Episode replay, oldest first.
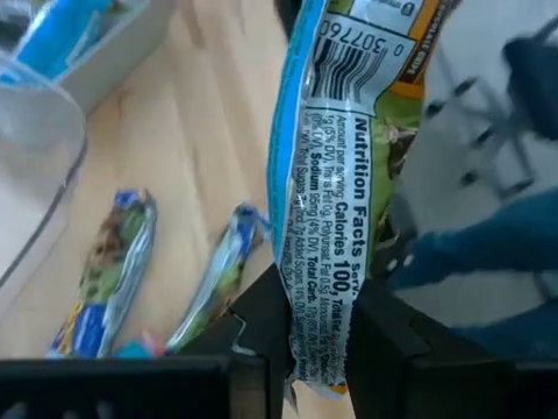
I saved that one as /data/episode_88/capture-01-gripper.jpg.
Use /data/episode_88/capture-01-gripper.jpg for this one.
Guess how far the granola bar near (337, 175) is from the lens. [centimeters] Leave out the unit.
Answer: 8.4
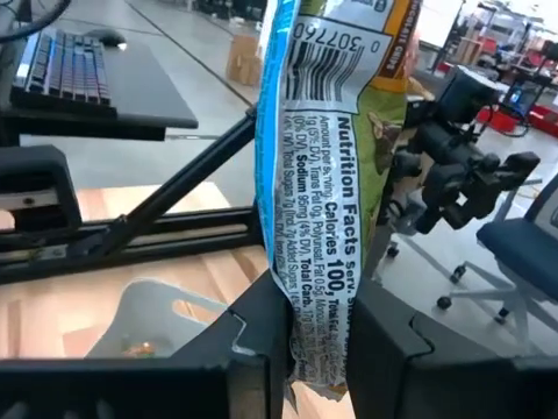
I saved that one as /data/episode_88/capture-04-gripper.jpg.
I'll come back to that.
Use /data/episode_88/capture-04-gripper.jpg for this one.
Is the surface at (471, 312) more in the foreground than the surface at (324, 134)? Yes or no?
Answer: no
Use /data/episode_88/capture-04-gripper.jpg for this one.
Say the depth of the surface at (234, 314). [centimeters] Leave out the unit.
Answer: 7.3
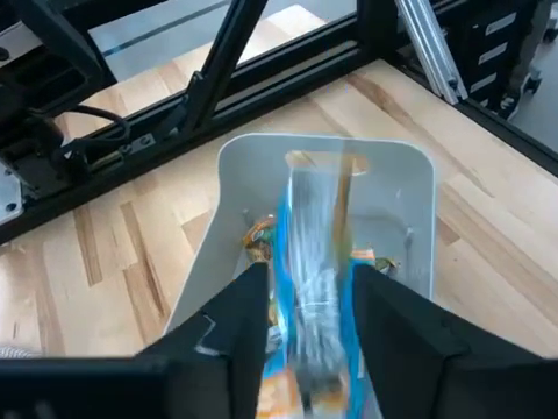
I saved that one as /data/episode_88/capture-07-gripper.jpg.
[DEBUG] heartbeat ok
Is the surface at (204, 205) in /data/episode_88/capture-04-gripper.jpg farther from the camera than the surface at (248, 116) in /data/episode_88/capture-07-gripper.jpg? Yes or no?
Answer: yes
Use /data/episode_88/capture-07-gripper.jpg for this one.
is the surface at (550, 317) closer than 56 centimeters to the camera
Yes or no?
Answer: yes
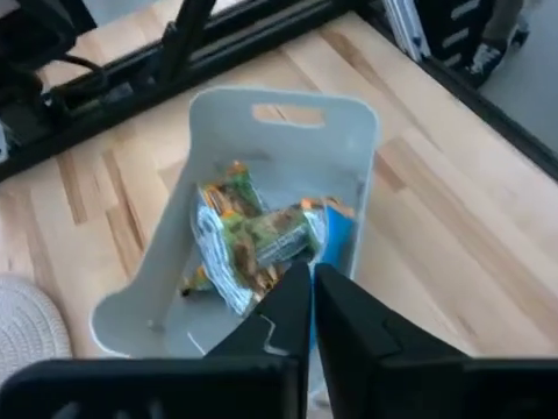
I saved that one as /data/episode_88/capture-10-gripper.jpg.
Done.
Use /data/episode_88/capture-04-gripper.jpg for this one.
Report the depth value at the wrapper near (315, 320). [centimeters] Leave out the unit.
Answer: 8.5
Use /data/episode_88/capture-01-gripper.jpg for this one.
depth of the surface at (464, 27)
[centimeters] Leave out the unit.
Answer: 225.3
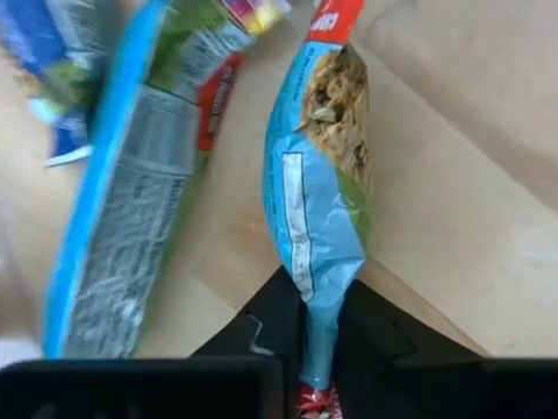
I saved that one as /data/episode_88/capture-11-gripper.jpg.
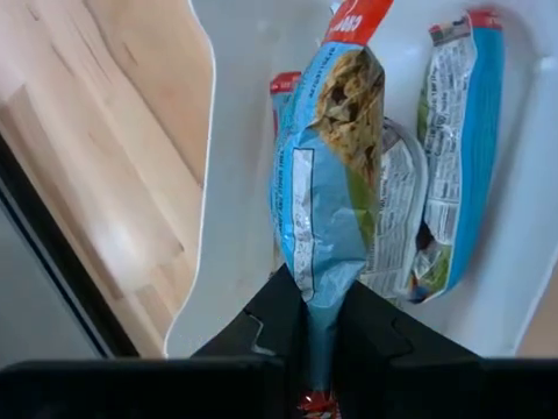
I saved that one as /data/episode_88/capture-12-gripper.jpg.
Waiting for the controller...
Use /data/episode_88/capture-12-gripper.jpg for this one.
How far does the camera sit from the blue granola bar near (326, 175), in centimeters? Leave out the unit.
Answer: 7.5
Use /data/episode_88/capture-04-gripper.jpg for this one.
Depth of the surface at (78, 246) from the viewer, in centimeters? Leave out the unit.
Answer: 42.9
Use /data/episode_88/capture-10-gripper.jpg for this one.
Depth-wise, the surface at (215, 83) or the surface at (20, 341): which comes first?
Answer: surface at (20, 341)
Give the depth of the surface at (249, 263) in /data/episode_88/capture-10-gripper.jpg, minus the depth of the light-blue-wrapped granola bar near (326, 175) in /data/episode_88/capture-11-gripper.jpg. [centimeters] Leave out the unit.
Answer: 17.3
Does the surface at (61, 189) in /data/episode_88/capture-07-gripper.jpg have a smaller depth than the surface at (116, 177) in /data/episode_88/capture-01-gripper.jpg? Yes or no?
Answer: no
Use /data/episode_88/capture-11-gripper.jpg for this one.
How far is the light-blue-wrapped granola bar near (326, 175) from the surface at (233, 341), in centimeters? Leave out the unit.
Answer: 3.6
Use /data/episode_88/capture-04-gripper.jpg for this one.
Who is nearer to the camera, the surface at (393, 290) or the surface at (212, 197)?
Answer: surface at (212, 197)
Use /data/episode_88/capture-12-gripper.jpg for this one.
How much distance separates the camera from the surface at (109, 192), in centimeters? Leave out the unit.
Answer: 27.7
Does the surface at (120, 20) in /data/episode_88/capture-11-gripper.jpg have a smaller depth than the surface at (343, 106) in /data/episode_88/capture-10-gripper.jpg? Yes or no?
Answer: yes
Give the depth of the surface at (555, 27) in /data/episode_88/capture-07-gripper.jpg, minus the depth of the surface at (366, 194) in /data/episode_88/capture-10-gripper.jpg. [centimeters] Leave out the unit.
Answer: 147.1
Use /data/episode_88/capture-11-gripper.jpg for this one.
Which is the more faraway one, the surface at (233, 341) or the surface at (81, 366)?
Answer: surface at (233, 341)
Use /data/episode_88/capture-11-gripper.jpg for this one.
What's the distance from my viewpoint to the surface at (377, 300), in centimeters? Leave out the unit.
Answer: 8.0
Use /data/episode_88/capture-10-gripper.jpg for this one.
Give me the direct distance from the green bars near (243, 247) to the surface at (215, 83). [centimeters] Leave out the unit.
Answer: 22.0
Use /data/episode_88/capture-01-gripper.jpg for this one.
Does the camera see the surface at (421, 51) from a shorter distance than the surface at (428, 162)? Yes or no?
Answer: yes
